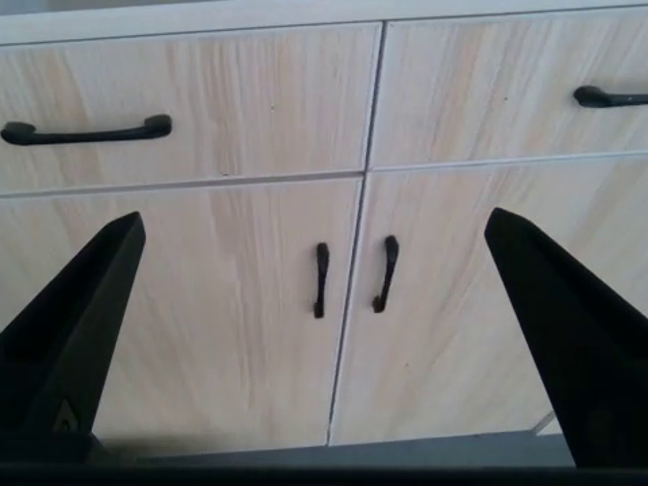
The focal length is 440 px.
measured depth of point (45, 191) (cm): 36.4
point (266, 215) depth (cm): 43.1
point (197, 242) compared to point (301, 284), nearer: point (197, 242)
